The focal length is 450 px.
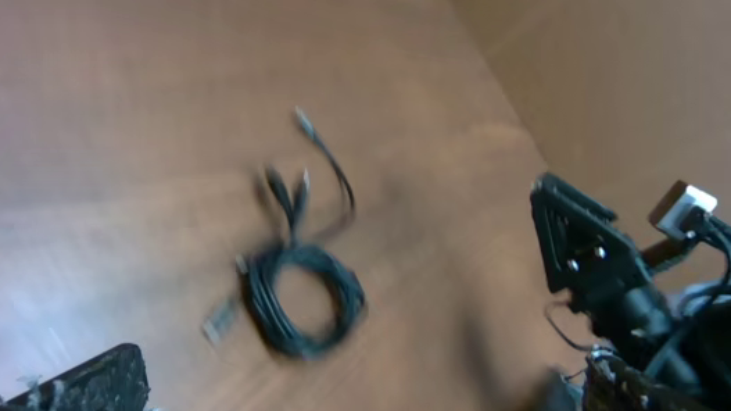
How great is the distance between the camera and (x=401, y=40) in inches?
29.49

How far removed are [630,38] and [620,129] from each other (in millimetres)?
166

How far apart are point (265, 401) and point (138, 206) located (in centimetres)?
17.7

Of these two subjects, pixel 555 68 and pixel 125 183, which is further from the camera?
pixel 555 68

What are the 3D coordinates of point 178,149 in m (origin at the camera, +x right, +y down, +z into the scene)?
(-0.160, -0.048, 0.386)

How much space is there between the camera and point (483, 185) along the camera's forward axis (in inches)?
28.21

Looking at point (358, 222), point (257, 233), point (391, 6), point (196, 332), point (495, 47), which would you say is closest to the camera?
point (196, 332)

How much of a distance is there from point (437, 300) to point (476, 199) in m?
0.216

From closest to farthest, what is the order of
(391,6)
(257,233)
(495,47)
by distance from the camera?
(257,233) → (391,6) → (495,47)

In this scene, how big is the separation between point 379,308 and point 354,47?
379 mm

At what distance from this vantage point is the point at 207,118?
16.53 inches

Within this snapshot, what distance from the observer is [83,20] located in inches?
15.01

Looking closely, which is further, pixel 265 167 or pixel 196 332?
pixel 265 167

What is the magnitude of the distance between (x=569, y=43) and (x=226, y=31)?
2.260 feet

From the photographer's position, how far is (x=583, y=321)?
734 mm

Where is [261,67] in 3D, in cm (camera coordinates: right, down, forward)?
(-11.4, -15.2, 49.8)

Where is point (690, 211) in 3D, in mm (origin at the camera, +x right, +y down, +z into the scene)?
(252, 5, 344)

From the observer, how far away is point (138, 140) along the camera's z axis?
1.195 ft

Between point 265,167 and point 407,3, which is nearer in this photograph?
point 265,167

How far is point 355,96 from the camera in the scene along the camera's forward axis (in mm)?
591

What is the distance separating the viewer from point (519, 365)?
1.865ft

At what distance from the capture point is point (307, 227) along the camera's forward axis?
44.1 cm

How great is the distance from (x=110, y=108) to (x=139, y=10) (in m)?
0.123
